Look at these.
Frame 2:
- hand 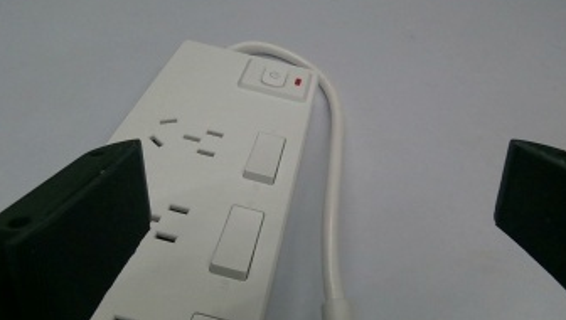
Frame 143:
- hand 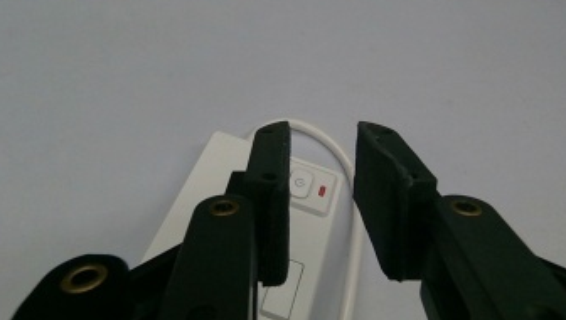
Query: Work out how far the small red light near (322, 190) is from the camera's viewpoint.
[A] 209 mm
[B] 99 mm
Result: [A]
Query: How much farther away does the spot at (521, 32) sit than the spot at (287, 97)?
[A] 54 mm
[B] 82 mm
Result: [B]
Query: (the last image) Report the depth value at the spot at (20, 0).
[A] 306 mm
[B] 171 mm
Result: [A]
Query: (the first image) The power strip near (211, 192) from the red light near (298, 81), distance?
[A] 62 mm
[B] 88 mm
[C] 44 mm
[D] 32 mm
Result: [B]
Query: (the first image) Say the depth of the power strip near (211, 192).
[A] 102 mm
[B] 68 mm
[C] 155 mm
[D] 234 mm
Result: [C]
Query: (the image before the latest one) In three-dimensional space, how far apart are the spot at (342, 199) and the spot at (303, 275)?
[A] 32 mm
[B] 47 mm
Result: [B]
